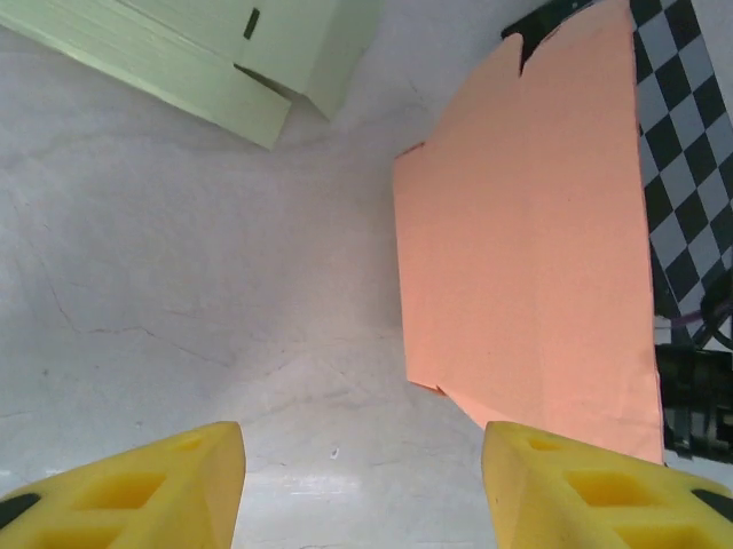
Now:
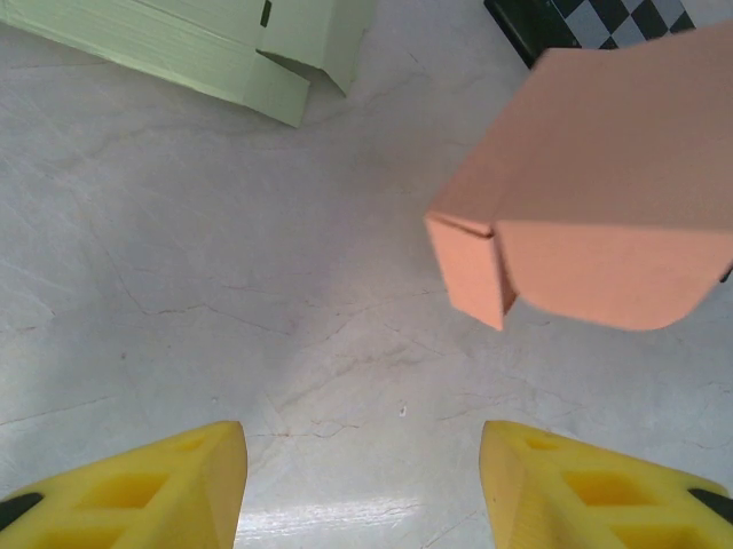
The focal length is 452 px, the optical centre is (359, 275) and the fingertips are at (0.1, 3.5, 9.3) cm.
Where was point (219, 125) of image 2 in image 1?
[184, 137]
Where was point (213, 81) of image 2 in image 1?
[181, 92]
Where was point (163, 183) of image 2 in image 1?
[113, 195]
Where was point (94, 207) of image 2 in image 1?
[32, 212]
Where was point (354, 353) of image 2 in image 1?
[293, 392]
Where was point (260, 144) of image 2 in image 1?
[226, 163]
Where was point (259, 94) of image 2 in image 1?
[231, 111]
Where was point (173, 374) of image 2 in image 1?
[97, 395]
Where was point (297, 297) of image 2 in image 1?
[242, 330]
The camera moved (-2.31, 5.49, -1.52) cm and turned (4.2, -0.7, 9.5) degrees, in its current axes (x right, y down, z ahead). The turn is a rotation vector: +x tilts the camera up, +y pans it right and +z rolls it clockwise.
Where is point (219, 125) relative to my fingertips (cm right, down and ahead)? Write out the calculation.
Match in image 1: (184, 137)
Lens distortion: small
Without the rotation = (184, 137) rotated by (-4.2, 0.7, -9.5) degrees = (176, 202)
Disparity in y = 202 - 125 = 77 px
Pixels from centre = 202 - 275 = -73 px
Depth = (focal length * move down - pixels from centre * move ahead) / disparity = (452 * 5.49 - (-73) * (-1.52)) / 77 = (2481.48 - 110.96) / 77 = 2370.52 / 77 = 30.8 cm
Right of the camera: about -9.7 cm
Down from the camera: about -10.4 cm
Offset = (right, down, depth) - fingertips = (-9.7, -10.4, 30.8) - (0.1, 3.5, 9.3) = (-9.8, -13.9, 21.5) cm
Would the fingertips close on that exact spot? no
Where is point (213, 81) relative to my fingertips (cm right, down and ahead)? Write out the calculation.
Match in image 1: (181, 92)
Lens distortion: small
Without the rotation = (181, 92) rotated by (-4.2, 0.7, -9.5) degrees = (167, 160)
Disparity in y = 160 - 81 = 79 px
Pixels from centre = 160 - 275 = -115 px
Depth = (focal length * move down - pixels from centre * move ahead) / disparity = (452 * 5.49 - (-115) * (-1.52)) / 79 = (2481.48 - 174.8) / 79 = 2306.68 / 79 = 29.2 cm
Right of the camera: about -9.5 cm
Down from the camera: about -12.7 cm
Offset = (right, down, depth) - fingertips = (-9.5, -12.7, 29.2) - (0.1, 3.5, 9.3) = (-9.6, -16.2, 19.9) cm
Would the fingertips close on that exact spot? no
